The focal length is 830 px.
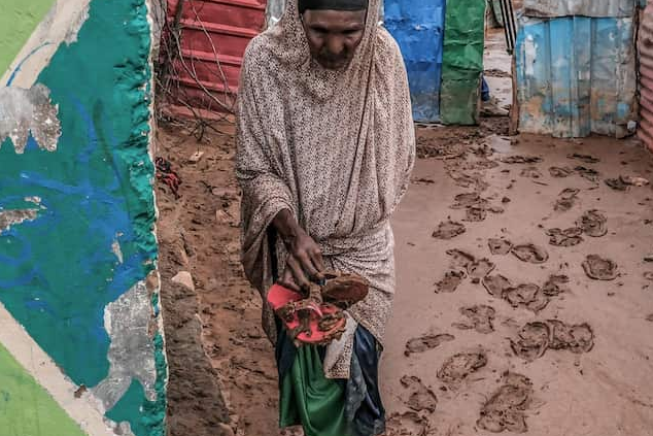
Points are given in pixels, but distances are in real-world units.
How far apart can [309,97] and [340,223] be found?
0.35 meters

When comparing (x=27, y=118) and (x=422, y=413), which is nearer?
(x=27, y=118)

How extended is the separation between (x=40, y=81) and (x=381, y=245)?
1.06 m

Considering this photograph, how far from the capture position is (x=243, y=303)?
429 cm

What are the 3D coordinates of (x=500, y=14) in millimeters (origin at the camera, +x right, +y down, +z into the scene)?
(2980, -3474, 14107)

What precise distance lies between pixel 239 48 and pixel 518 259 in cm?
388

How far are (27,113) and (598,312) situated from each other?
10.8 ft

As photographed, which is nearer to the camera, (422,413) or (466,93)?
(422,413)

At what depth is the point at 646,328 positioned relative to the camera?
13.3 ft

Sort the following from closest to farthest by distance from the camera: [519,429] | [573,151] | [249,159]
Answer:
[249,159] < [519,429] < [573,151]

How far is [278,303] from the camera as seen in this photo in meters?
2.21

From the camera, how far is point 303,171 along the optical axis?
224cm

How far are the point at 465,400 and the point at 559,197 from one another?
9.18 ft

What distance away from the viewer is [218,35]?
301 inches

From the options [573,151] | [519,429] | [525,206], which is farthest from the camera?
[573,151]

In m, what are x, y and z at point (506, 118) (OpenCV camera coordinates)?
(1.82, -1.01, 8.31)

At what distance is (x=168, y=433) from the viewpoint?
2.37 metres

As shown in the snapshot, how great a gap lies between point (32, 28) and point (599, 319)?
3.31 meters

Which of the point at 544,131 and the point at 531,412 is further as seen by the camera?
the point at 544,131

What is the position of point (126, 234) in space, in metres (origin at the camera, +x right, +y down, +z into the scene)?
(-0.43, 0.04, 1.78)

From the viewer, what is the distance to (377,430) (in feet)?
7.73

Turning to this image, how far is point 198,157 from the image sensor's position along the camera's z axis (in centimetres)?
661

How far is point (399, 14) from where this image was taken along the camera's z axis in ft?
25.4
